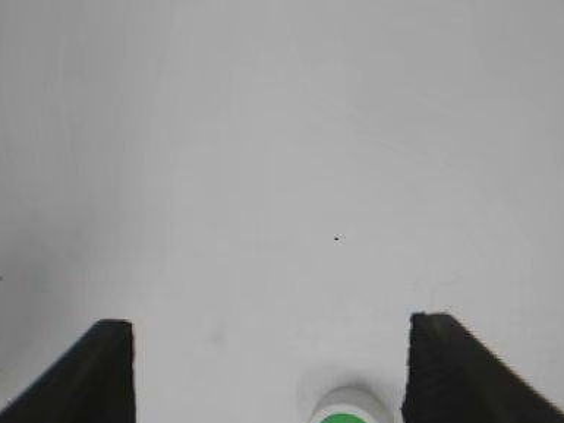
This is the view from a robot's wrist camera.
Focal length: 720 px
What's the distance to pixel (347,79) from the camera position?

25.5 cm or so.

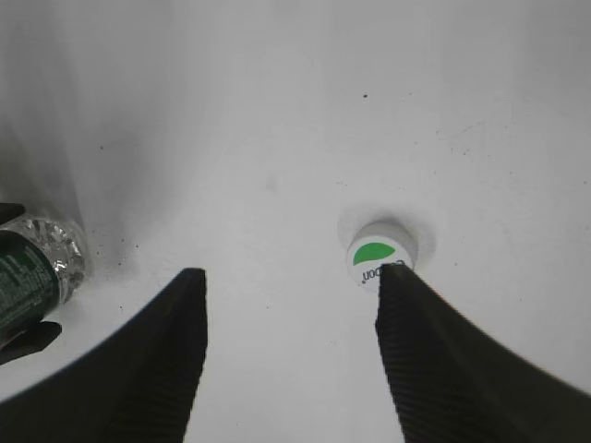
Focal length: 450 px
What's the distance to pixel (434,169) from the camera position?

19.1 cm or so.

